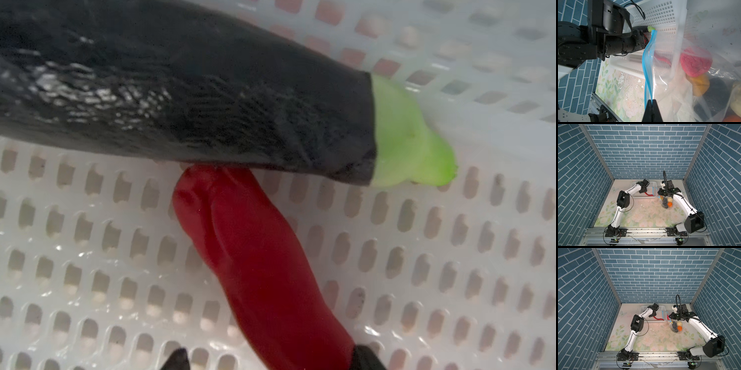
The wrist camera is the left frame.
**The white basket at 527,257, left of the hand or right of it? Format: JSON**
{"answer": "right"}

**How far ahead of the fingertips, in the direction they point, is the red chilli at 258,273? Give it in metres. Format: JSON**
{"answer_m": 0.013}

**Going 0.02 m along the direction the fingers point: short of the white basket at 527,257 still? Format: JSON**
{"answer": true}

